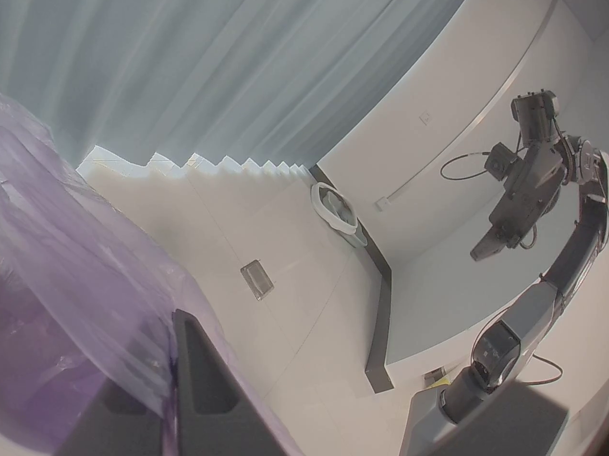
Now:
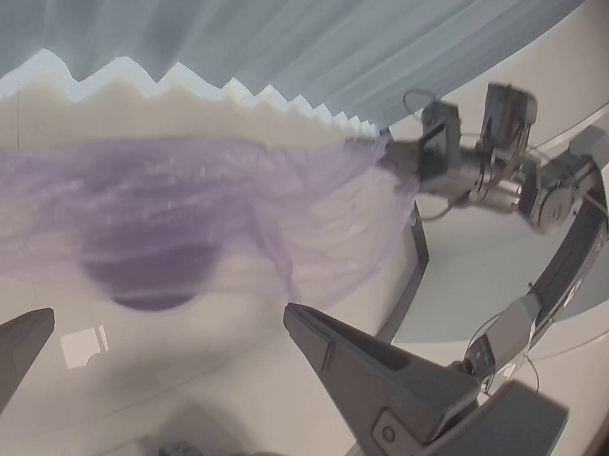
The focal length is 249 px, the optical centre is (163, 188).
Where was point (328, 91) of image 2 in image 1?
[252, 145]
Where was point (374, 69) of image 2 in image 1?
[291, 114]
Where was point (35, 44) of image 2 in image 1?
out of view
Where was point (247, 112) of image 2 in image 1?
[176, 184]
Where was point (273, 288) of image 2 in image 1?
[245, 363]
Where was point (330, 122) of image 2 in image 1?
[259, 173]
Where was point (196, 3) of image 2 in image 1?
[101, 82]
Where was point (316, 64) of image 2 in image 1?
[235, 123]
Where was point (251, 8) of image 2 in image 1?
[159, 79]
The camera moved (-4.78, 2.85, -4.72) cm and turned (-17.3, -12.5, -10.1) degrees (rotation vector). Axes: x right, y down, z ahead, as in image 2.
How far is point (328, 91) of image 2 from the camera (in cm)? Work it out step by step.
Match in image 1: (252, 145)
Lens distortion: too large to triangulate
Depth by eye ≈ 91.5 cm
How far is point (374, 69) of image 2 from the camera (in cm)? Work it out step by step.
Match in image 1: (291, 114)
Lens distortion: too large to triangulate
Depth by eye ≈ 74.7 cm
